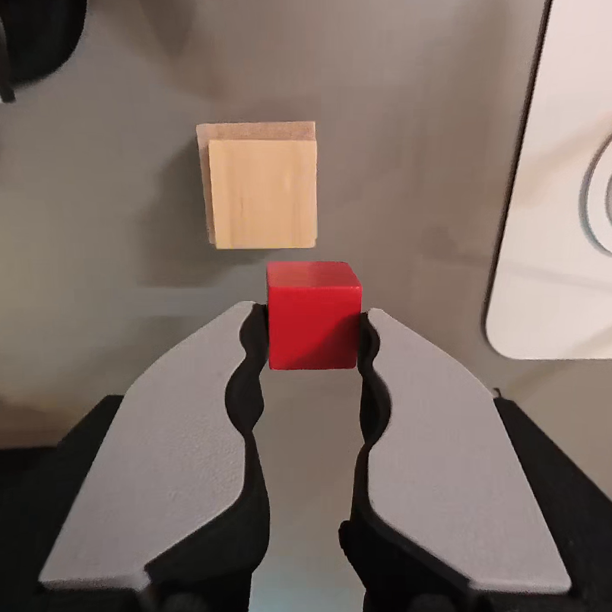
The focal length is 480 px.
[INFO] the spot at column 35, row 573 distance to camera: 6.0 cm
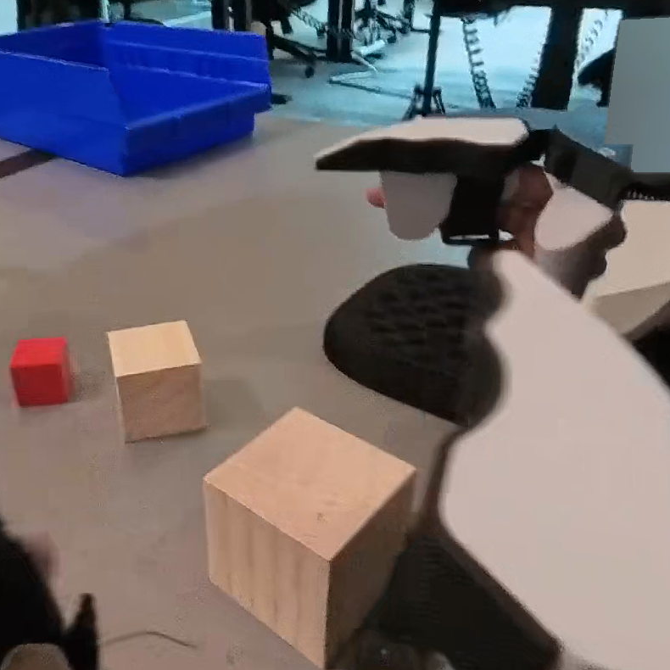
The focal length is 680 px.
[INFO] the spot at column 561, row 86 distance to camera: 174.6 cm
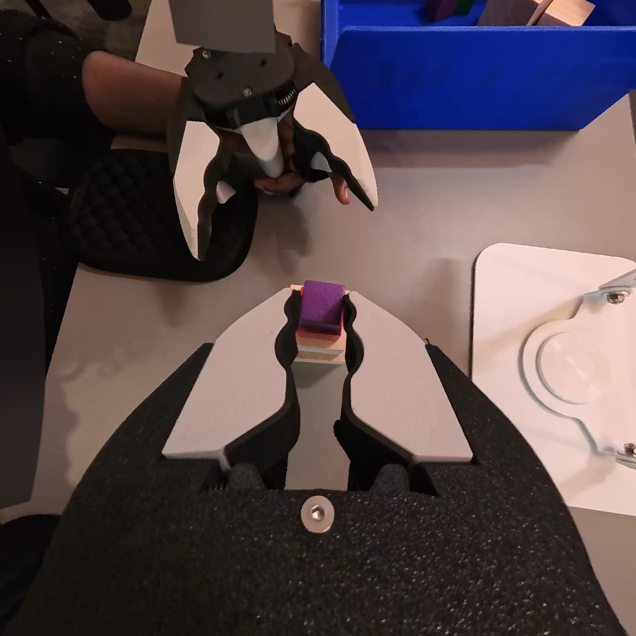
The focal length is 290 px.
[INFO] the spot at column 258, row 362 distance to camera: 8.7 cm
